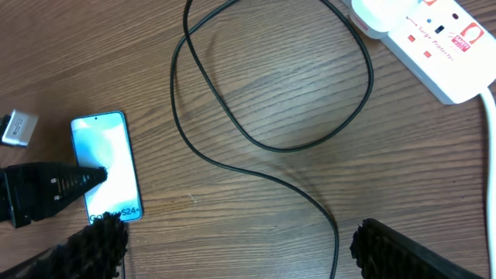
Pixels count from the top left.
Q1. Gripper needs to go left or right to reach the socket at pixel column 445, row 46?
A1. Right.

Q2. Is it an upward or downward move in the gripper's image to point at the socket at pixel column 445, row 46?
A2. Up.

Q3. Along the gripper's forward direction, how far do the fingertips have left to the socket at pixel column 445, row 46? (Unit: millimeters)
A3. 189mm.

